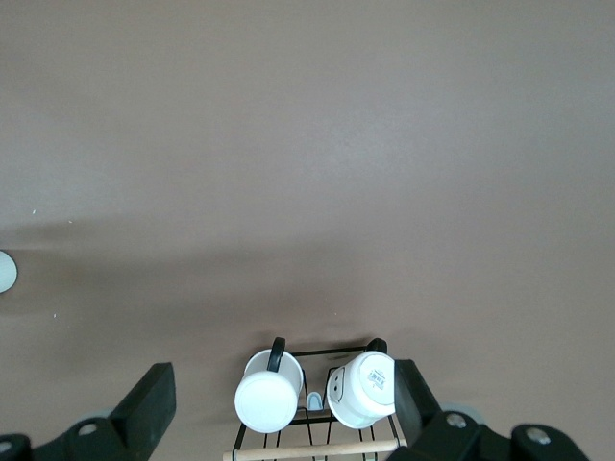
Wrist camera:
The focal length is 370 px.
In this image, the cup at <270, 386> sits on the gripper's left.
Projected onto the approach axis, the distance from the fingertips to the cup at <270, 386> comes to 13 inches.
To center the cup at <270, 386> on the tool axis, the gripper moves 2 inches to the left and 7 inches down.
